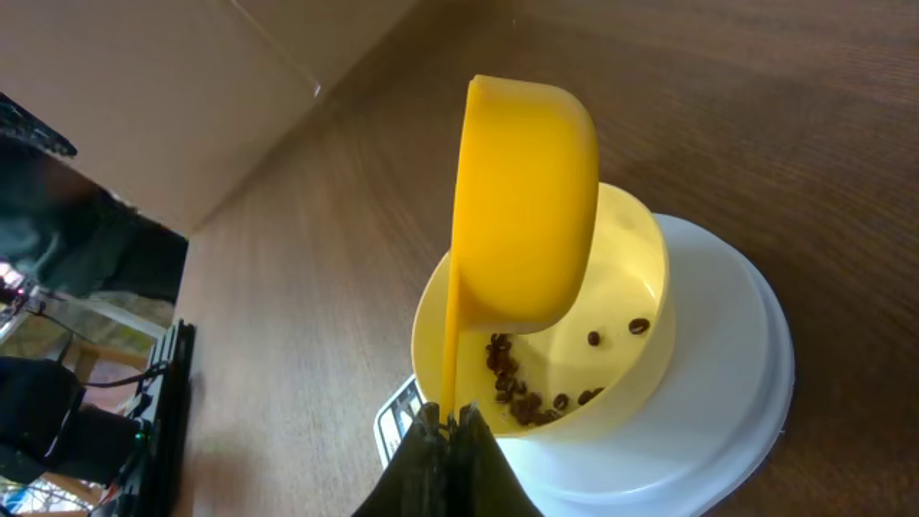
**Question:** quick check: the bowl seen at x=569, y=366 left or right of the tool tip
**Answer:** For the bowl seen at x=569, y=366, it's right.

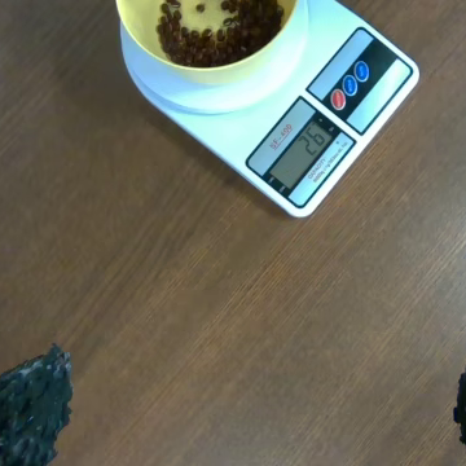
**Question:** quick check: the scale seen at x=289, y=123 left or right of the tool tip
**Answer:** For the scale seen at x=289, y=123, it's right.

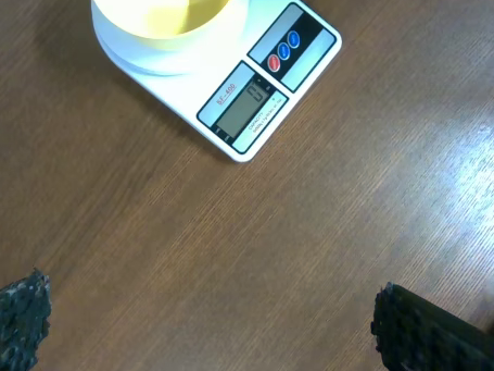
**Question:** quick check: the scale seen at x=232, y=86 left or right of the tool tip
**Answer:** For the scale seen at x=232, y=86, it's right.

